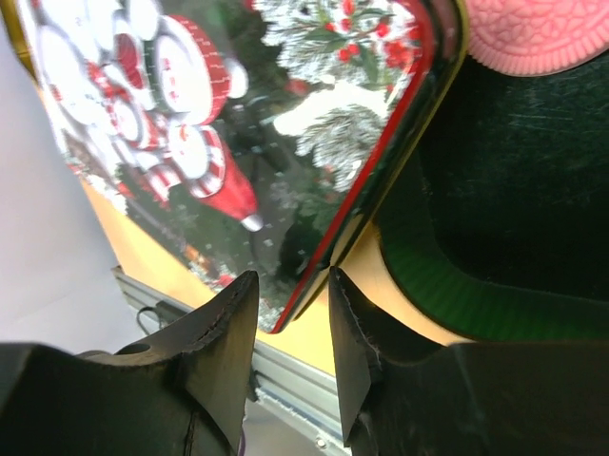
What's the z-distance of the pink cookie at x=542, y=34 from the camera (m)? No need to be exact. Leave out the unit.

0.09

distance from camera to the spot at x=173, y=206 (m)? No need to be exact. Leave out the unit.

0.18

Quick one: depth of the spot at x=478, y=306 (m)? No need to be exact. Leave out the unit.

0.13

